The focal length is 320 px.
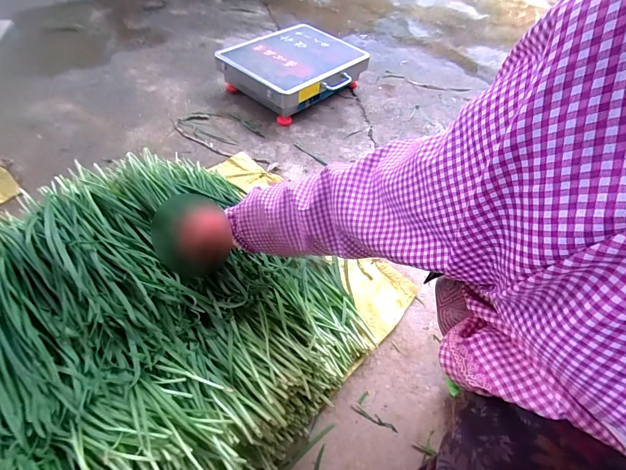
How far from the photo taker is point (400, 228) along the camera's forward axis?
0.304 m

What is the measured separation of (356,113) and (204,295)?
0.787 m

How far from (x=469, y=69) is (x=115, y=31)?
139.7 cm

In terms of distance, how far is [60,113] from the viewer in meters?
0.924

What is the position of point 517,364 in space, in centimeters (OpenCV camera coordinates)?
(15.1, 9.5, 24.0)

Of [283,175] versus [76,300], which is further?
[283,175]

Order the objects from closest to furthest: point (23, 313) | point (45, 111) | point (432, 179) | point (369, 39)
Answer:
1. point (432, 179)
2. point (23, 313)
3. point (45, 111)
4. point (369, 39)

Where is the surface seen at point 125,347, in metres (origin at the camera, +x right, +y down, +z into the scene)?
(-0.260, 0.157, 0.452)

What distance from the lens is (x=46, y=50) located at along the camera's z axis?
3.610ft

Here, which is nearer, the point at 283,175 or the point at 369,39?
the point at 283,175

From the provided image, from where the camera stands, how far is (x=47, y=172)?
2.563ft

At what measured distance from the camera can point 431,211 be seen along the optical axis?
10.05 inches

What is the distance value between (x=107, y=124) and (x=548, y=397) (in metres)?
1.100

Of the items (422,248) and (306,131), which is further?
(306,131)

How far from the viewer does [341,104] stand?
1.068 meters

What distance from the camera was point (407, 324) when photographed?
2.061 feet

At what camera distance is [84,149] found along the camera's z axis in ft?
2.766

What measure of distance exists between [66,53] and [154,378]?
48.84 inches

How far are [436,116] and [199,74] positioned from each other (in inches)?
31.89

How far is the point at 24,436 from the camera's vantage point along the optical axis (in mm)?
374

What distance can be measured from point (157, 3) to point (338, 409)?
1594 mm

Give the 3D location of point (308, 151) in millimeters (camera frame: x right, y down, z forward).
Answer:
(-14, -234, 910)

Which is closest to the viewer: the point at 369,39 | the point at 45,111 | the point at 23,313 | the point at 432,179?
the point at 432,179
